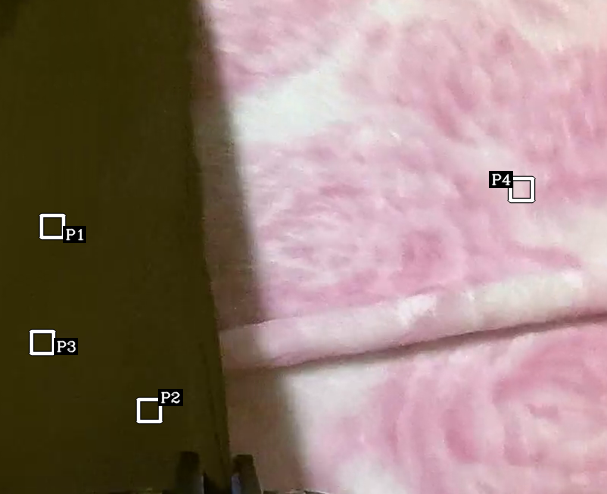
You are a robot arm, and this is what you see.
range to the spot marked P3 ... 21.5 centimetres
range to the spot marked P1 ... 23.2 centimetres
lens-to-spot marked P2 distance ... 18.9 centimetres
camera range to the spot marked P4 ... 21.6 centimetres
